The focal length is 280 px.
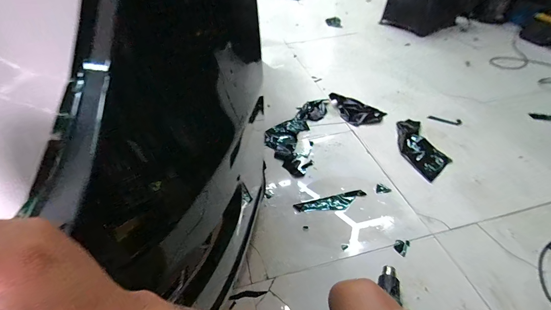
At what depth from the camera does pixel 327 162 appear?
126.7cm

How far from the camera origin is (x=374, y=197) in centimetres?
107.0

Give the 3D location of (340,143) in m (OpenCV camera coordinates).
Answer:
(0.308, -0.052, 1.336)

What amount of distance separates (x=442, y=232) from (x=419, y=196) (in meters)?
0.183

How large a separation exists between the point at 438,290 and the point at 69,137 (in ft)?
3.122

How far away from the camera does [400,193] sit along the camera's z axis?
1105 mm

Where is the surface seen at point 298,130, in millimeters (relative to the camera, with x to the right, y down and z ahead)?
(117, -121, 1409)

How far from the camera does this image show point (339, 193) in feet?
3.697

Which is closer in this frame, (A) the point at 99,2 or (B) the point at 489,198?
(A) the point at 99,2

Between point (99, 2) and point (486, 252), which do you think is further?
point (486, 252)

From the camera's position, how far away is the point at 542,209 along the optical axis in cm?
95.9

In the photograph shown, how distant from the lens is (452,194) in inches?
43.10

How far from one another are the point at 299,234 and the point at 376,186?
0.392 metres

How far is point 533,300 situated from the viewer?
792mm

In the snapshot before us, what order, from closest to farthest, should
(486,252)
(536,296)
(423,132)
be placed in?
(536,296)
(486,252)
(423,132)

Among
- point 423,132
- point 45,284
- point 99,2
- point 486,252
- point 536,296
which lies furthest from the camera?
point 423,132

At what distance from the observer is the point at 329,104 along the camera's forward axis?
155.1cm

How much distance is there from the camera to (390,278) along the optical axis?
30.98 inches

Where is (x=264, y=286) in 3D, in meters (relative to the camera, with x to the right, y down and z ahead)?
(-0.034, 0.390, 0.841)

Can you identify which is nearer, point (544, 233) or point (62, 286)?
point (62, 286)

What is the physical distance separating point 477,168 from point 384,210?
17.35 inches

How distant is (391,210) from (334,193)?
0.217 m

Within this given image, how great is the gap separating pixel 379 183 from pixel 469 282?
0.434 meters
